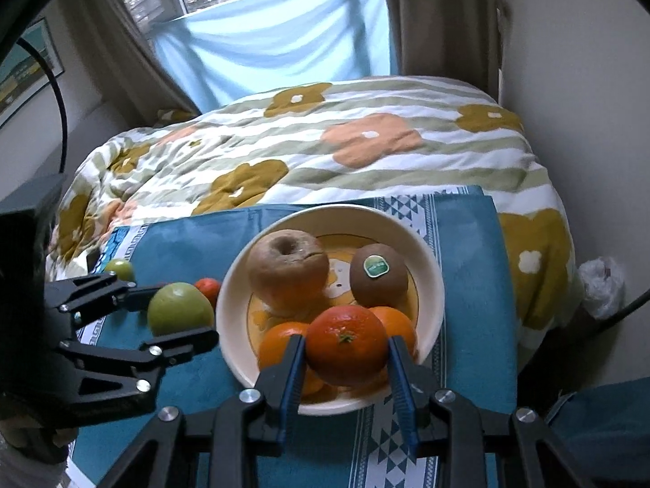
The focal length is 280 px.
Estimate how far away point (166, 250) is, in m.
0.35
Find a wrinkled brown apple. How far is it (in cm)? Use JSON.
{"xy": [287, 265], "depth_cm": 20.8}
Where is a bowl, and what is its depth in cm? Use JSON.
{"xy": [342, 229], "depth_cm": 28.6}
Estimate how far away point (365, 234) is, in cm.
28.0
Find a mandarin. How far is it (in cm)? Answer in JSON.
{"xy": [347, 341], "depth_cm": 10.5}
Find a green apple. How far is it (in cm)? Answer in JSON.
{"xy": [177, 308], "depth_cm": 15.6}
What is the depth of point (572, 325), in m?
0.52
